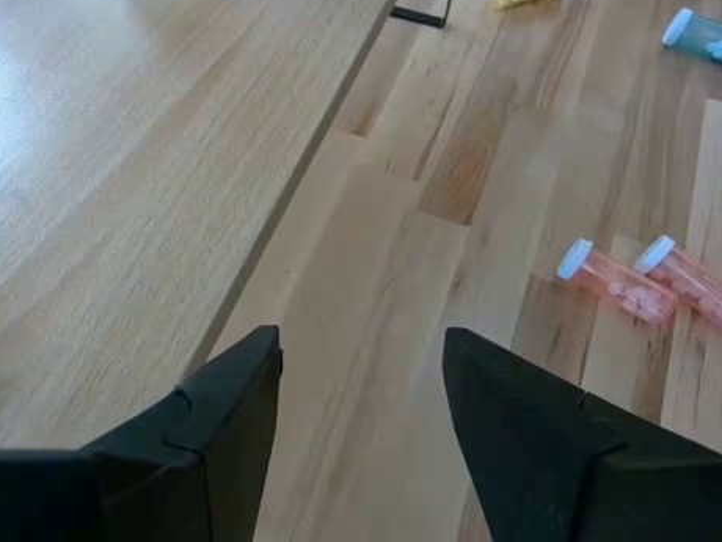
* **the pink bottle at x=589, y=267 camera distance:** 31.8 cm
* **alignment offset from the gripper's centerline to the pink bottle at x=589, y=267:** 15.5 cm right and 5.6 cm down
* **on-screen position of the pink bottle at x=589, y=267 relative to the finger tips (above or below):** above
